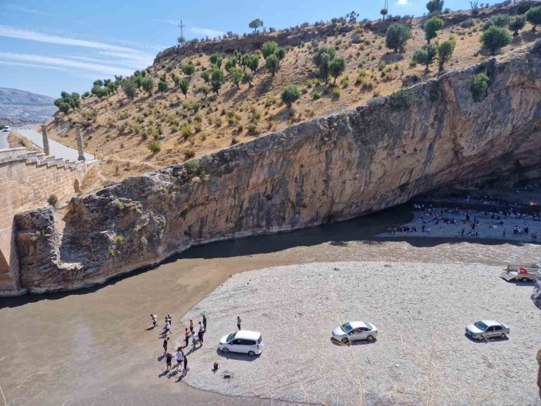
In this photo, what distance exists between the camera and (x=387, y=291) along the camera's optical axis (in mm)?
20250

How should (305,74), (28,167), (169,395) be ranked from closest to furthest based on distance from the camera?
(169,395), (28,167), (305,74)

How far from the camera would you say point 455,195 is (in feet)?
124

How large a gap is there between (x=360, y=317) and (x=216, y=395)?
26.8ft

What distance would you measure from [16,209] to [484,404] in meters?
25.8

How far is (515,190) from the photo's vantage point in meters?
37.3

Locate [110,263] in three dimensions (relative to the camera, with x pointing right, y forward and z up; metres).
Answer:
(-10.88, 23.05, -4.13)

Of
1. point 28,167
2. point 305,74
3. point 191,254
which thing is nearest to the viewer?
point 28,167

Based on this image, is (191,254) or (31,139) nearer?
(191,254)

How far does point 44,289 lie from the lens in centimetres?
2133

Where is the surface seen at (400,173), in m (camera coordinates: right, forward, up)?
(12.67, 32.84, 2.91)

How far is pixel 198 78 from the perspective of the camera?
2219 inches

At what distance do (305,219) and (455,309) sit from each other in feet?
50.2

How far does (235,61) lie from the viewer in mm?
55500

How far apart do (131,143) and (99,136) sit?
8221 mm

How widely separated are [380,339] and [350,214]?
1827 cm

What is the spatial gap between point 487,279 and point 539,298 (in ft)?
61.0

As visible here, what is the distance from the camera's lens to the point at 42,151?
1351 inches

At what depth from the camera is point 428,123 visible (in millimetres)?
31828

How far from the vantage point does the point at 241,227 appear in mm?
29609

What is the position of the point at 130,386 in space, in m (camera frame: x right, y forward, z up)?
(-5.82, 14.08, -7.63)

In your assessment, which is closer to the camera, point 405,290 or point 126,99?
point 405,290

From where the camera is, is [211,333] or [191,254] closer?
[211,333]
